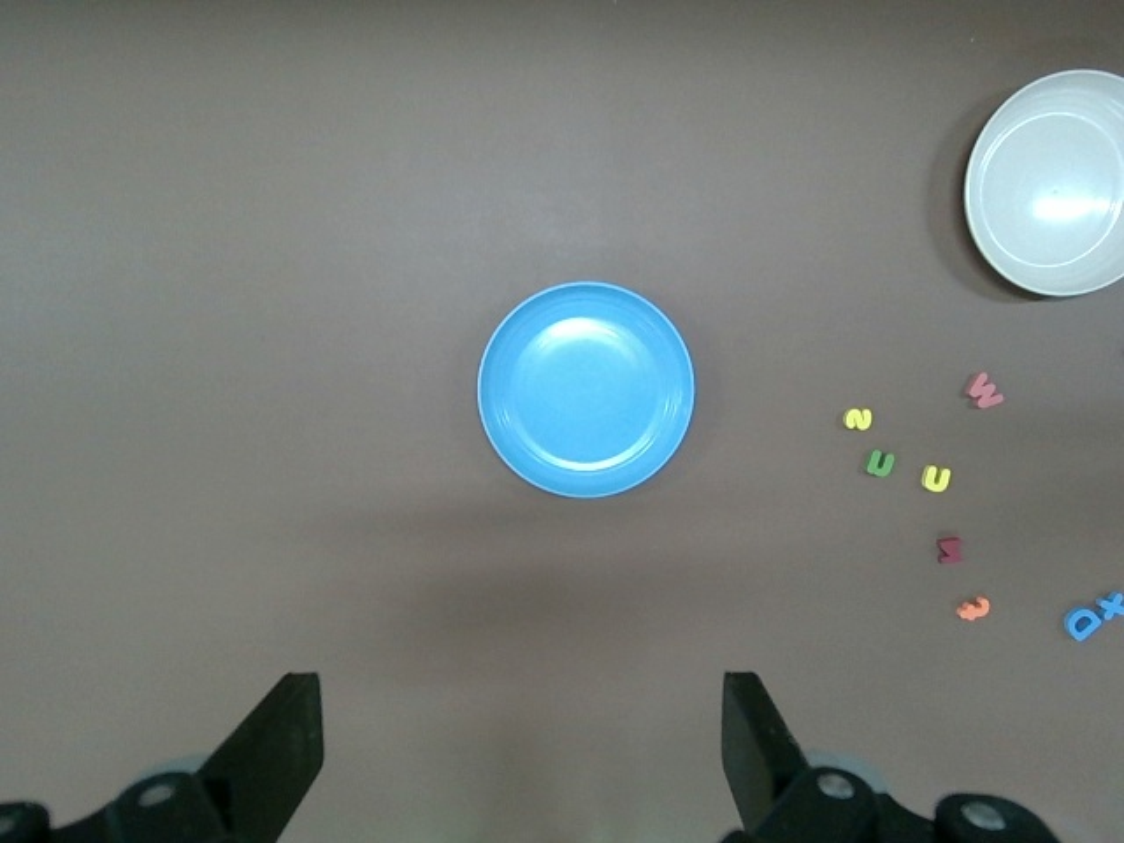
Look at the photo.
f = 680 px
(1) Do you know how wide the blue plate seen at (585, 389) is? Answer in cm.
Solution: about 19.7 cm
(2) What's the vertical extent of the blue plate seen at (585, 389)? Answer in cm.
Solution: about 1.9 cm
